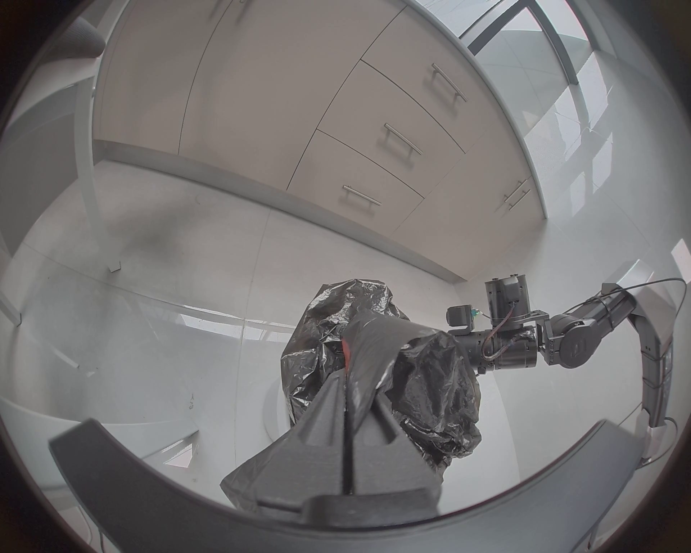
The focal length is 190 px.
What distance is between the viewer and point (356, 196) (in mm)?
620

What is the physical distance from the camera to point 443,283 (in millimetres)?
1173

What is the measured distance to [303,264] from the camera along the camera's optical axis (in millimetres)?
581

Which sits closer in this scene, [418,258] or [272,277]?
[272,277]

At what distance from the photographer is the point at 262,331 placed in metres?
0.388

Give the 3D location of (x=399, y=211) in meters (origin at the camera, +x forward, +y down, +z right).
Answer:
(0.685, -0.257, 0.208)

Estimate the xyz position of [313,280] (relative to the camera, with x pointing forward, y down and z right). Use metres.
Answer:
(0.567, 0.007, -0.099)

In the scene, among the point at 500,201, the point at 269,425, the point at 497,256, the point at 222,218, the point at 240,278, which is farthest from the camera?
the point at 497,256

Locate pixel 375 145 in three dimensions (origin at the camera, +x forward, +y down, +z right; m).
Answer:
(0.483, -0.397, 0.089)

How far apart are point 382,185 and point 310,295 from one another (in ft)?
1.434

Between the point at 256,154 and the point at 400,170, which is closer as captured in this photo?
the point at 256,154

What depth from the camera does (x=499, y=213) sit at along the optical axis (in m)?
0.714

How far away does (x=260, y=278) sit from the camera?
46.5 centimetres

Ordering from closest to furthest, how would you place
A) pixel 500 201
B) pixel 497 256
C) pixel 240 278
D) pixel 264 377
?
pixel 264 377 < pixel 240 278 < pixel 500 201 < pixel 497 256

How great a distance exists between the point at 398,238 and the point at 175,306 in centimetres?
80.6

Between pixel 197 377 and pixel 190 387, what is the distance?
0.022 metres

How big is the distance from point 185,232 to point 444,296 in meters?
1.251

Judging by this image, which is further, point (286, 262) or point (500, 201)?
point (500, 201)

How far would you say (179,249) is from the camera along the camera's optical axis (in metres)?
0.369

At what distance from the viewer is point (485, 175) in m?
0.564

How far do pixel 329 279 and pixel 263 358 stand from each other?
326mm

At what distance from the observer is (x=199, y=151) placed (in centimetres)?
40.1

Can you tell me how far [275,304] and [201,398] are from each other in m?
0.269
